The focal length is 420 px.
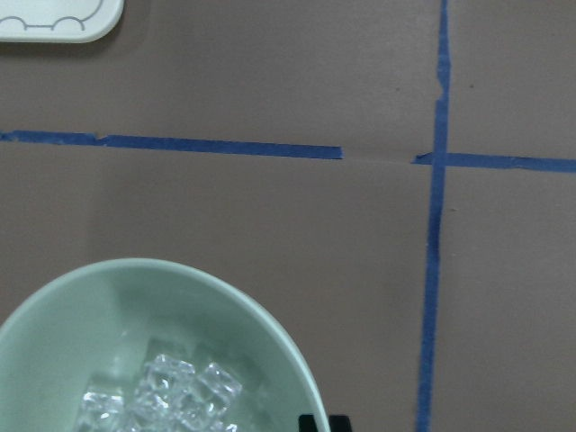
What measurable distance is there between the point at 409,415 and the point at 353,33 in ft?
0.947

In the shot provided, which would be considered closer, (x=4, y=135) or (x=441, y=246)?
(x=441, y=246)

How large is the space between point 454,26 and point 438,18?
14mm

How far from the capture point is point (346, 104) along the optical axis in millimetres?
321

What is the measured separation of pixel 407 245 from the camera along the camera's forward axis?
308 mm

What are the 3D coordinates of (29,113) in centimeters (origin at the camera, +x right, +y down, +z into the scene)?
(-21.2, -8.2, 33.8)

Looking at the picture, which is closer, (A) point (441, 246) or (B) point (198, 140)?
(A) point (441, 246)

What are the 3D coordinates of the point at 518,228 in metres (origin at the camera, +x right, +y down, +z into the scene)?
(0.167, 0.010, 0.303)

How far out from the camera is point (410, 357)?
30.0 cm

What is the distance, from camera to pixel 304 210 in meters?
0.316

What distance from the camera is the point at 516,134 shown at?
0.309 metres

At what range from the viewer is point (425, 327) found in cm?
30.2

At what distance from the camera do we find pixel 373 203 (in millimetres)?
312

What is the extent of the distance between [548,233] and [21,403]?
33.6cm

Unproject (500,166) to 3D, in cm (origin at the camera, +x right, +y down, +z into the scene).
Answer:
(15.7, -3.6, 30.8)

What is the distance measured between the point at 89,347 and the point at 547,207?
0.309 metres

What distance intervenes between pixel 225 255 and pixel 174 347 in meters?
0.122

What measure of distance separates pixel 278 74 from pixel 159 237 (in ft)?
0.516

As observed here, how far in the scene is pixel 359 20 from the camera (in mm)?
327

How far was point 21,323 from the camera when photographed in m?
0.186
